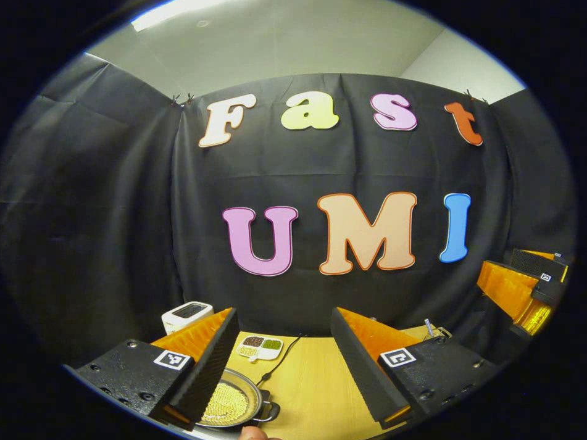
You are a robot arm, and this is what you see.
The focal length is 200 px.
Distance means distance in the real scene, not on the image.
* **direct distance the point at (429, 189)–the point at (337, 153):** 38 cm.
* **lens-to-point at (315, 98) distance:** 68 cm.
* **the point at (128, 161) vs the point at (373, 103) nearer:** The point at (128, 161).
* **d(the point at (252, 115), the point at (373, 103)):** 51 cm.
